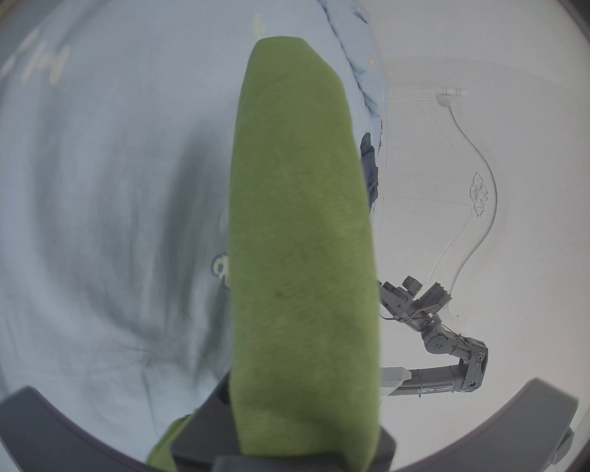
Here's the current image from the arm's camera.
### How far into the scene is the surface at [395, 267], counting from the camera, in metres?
approximately 0.879 meters

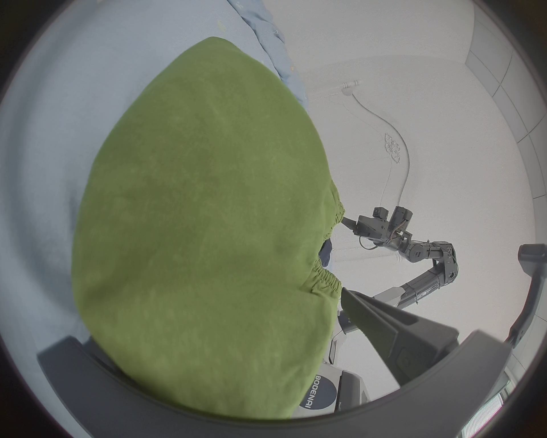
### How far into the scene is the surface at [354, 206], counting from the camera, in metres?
approximately 0.876 meters

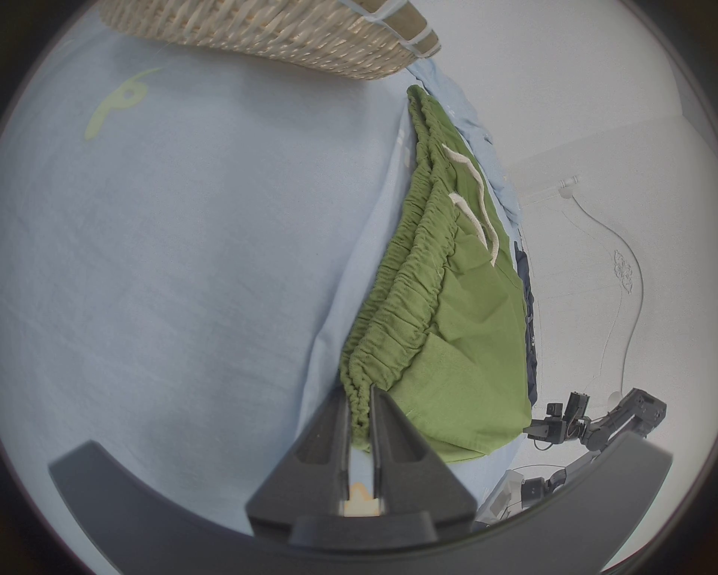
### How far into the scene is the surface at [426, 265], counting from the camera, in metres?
approximately 0.101 meters

